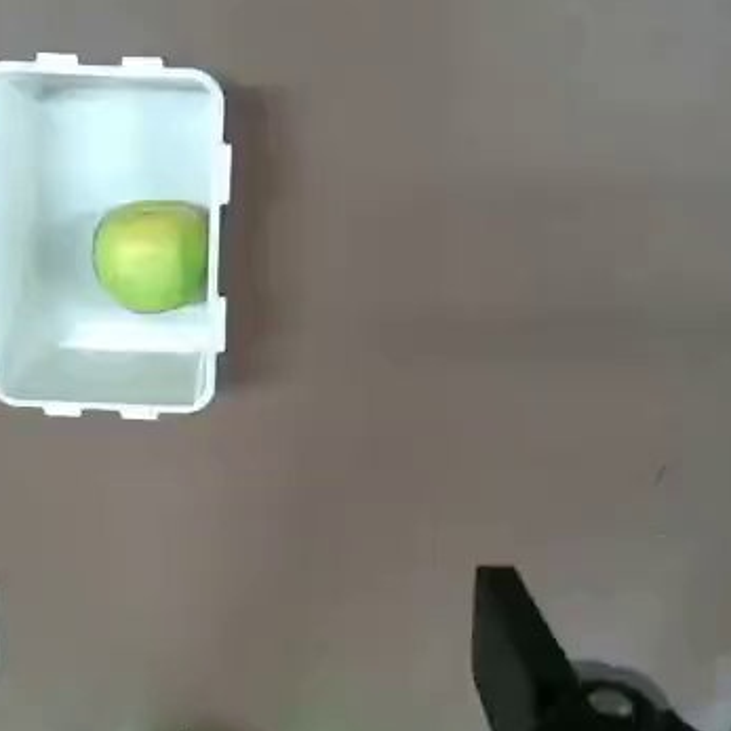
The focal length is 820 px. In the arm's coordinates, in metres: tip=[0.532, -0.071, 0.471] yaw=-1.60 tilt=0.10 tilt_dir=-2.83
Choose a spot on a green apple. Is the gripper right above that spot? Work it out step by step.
Green apple: at (150, 258)
Going straight down, the gripper lands at: (260, 245)
Error right in the image: about -0.067 m
Error up in the image: about 0.007 m
Image right, in the arm's axes = (cos(yaw), sin(yaw)) = (cos(-1.60), sin(-1.60)) = (-0.029, -1.000)
Image up, in the arm's axes = (-sin(yaw), cos(yaw)) = (1.000, -0.029)
Move = error right * image right + error up * image up = -0.067 * (-0.029, -1.000) + 0.007 * (1.000, -0.029) = (0.009, 0.067) m
Target = tip + move = (0.532, -0.071) + (0.009, 0.067) = (0.541, -0.004) m
Length of the move = sqrt(0.009^2 + 0.067^2) = 0.068 m
Lined up (within 0.02 m)? 0.068 >= 0.02, so no
